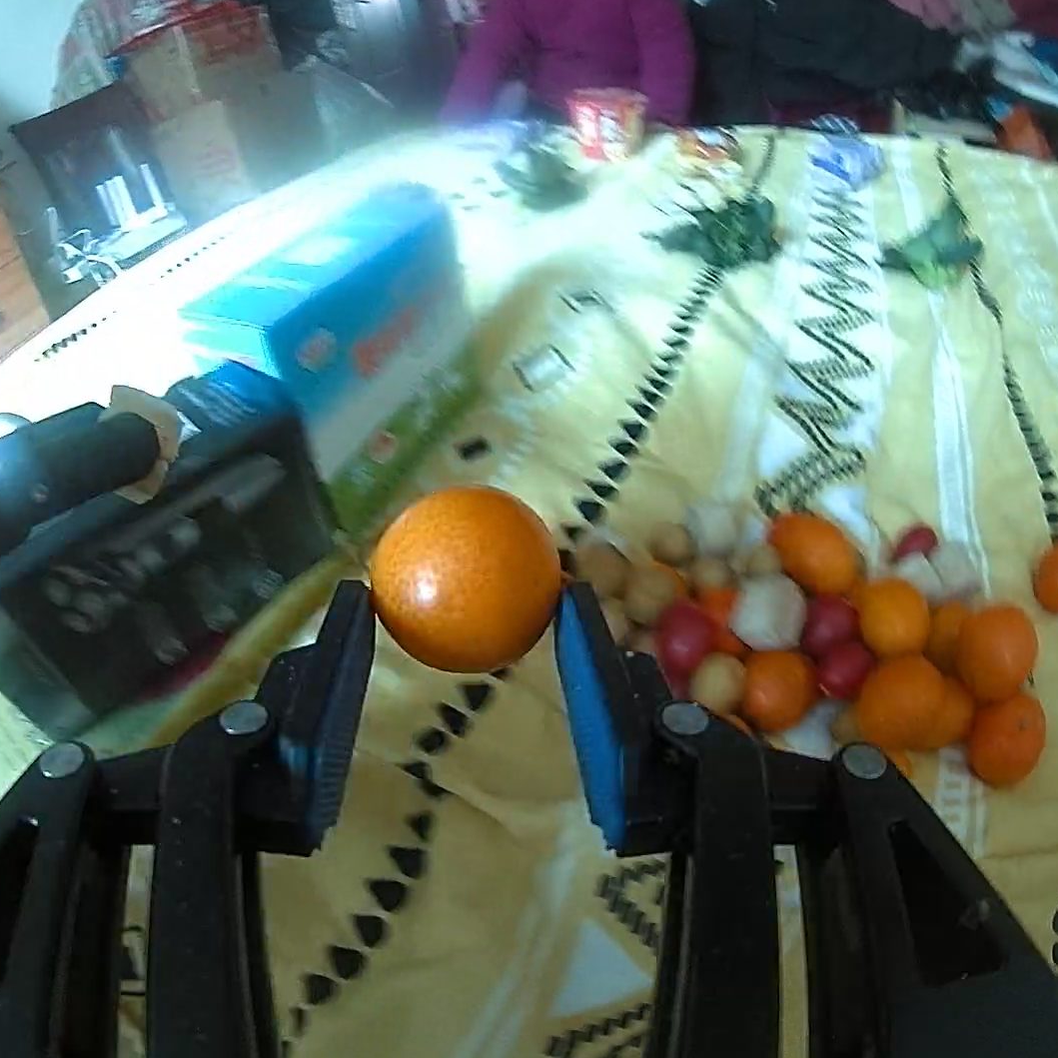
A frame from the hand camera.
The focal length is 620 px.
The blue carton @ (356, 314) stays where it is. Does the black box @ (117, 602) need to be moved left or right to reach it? right
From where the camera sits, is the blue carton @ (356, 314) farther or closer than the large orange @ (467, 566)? farther
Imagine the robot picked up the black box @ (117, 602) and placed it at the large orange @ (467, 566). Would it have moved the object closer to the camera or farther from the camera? closer
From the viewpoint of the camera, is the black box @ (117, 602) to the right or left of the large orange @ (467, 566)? left
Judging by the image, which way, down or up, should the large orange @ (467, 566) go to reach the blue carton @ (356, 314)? up
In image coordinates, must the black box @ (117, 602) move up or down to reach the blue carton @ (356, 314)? up
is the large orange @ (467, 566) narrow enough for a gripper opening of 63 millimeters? yes
